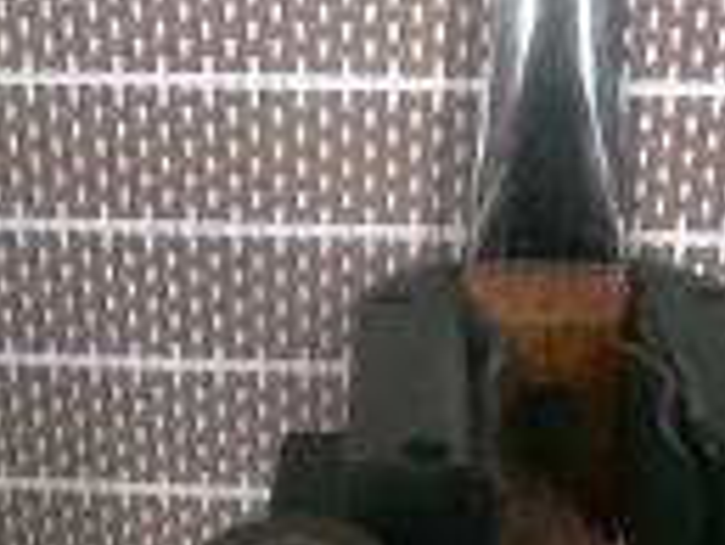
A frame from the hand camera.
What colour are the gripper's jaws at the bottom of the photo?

They are dark grey to black.

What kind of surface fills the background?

A woven mat or woven fabric

Report the depth value at the spot at 553,463.

Around 0.089 m.

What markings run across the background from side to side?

Pale horizontal lines with short cross ticks

